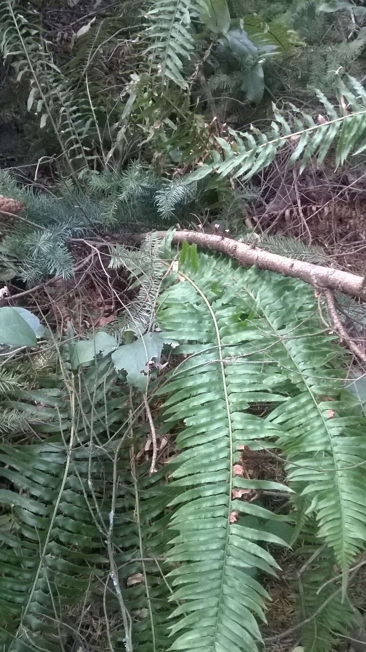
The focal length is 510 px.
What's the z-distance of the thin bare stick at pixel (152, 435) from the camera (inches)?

The camera is 30.6 inches from the thin bare stick at pixel (152, 435).

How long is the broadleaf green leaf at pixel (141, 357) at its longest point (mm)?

Approximately 93 millimetres.

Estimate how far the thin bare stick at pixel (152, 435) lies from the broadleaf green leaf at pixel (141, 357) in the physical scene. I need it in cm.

About 12.2 centimetres.

